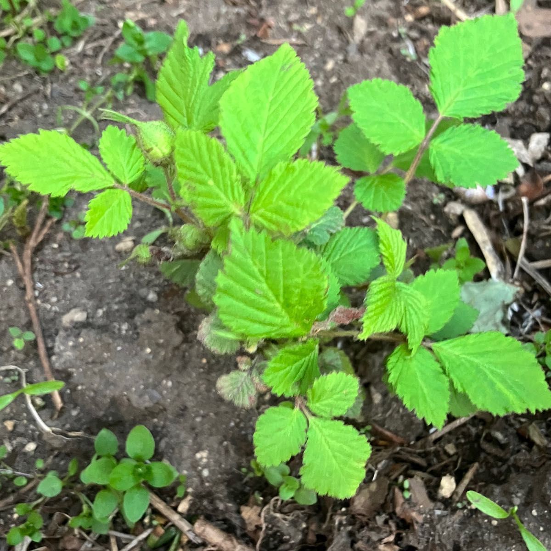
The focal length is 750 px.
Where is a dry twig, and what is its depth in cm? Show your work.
Location: (29, 290)
Edge pixels: (44, 199), (57, 409)
Apparent size = sqrt((57 - 44)^2 + (409 - 199)^2) = 210 px
Real size: about 8.1 cm
Depth = focal length * real size / apparent size = 750 * 8.1 / 210 = 28.9 cm
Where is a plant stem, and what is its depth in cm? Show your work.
Location: (421, 150)
Edge pixels: (405, 183), (440, 115)
Apparent size = sqrt((440 - 405)^2 + (183 - 115)^2) = 76 px
Real size: about 2.7 cm
Depth = focal length * real size / apparent size = 750 * 2.7 / 76 = 26.6 cm
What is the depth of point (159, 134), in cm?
21.1
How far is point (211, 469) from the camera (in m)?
0.276
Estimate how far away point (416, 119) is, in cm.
25.4
